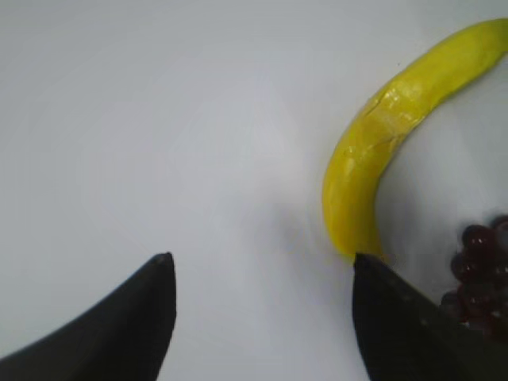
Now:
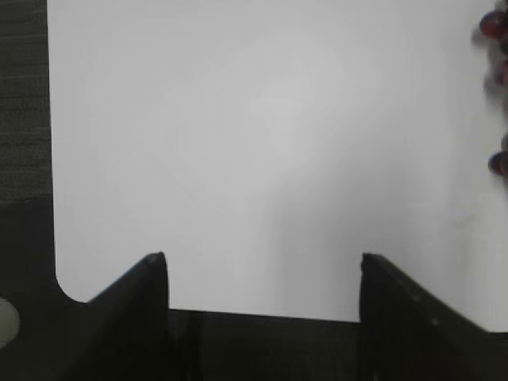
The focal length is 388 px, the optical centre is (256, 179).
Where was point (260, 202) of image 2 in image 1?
out of view
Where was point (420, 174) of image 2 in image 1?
out of view
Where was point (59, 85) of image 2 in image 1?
out of view
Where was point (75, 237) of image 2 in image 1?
out of view
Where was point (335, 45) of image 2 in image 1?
[272, 344]
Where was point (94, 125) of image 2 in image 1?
out of view
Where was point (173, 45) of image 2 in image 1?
out of view
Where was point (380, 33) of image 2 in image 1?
[313, 319]
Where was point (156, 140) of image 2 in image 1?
out of view
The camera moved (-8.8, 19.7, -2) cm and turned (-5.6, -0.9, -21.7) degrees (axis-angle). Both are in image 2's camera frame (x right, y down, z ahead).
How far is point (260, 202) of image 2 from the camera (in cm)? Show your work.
In image 1: out of view, so can't triangulate
Depth by eye ≈ 33.2 cm
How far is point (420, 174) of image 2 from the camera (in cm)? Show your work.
In image 1: out of view, so can't triangulate
Depth by eye ≈ 30.9 cm
